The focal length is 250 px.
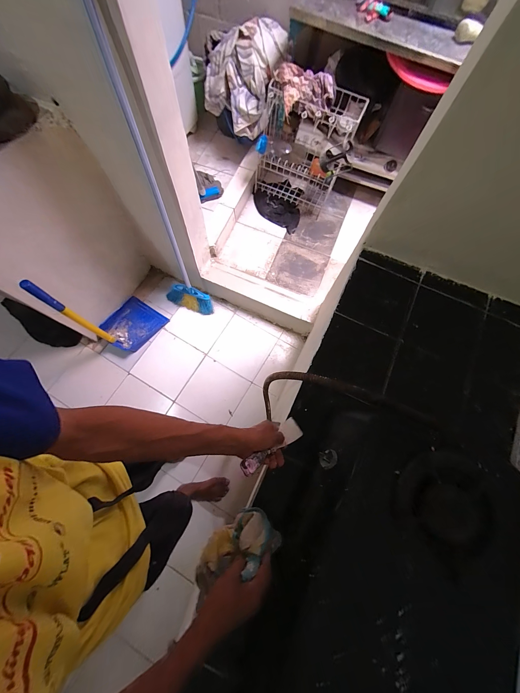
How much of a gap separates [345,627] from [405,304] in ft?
2.351

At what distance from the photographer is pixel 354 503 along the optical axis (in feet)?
1.615

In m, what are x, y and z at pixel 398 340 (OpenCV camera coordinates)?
(0.380, -0.015, 0.689)

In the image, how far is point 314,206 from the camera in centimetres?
153.5

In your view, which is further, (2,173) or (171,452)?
(2,173)

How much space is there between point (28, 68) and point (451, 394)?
1.582 m

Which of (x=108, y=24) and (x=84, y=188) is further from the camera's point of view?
(x=84, y=188)

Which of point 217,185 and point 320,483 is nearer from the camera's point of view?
point 320,483

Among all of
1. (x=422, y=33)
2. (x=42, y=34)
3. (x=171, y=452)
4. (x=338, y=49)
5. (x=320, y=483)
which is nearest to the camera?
(x=171, y=452)

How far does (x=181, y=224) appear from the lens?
3.685 ft

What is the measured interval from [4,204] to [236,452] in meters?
1.013

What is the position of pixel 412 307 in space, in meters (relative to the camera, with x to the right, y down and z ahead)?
(0.435, -0.111, 0.716)

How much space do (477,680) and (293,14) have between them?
6.390 feet

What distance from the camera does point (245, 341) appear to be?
1461 mm

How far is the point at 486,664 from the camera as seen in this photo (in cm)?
39.8

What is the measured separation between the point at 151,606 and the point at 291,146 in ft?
7.389

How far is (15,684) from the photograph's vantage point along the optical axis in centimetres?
18.9

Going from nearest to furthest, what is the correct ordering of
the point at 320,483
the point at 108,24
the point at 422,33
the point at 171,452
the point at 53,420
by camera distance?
the point at 53,420
the point at 171,452
the point at 320,483
the point at 108,24
the point at 422,33

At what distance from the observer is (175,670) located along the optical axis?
0.326 m

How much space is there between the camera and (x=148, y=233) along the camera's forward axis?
1.392 m

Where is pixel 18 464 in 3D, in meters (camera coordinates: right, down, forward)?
(-0.230, 0.113, 0.239)

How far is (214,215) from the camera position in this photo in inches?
56.58

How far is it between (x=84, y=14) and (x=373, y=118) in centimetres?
123.0
